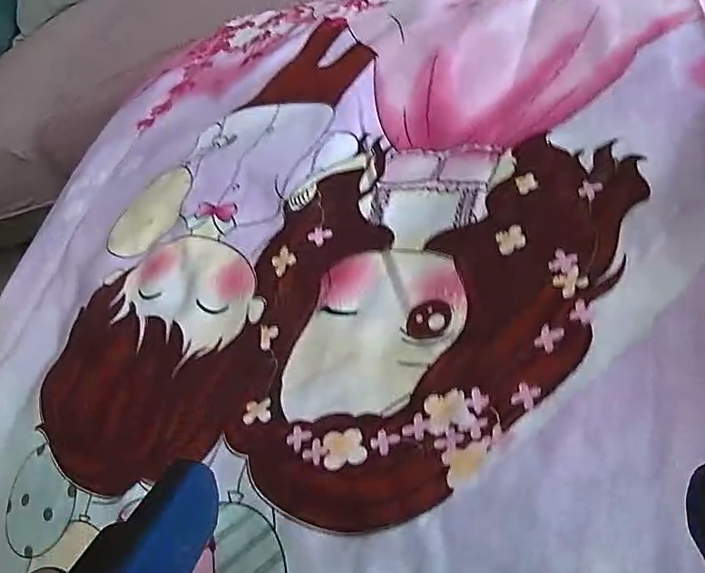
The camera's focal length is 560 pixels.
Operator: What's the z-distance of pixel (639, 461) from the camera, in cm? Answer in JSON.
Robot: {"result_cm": 15.8}
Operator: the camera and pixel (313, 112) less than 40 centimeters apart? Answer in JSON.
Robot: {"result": true}
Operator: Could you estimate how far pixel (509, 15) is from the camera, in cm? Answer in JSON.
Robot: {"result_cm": 31.4}
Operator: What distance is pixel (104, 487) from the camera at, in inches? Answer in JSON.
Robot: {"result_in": 9.2}
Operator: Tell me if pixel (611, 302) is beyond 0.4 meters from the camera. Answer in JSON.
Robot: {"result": false}
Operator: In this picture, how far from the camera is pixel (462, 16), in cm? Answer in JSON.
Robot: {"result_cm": 33.1}
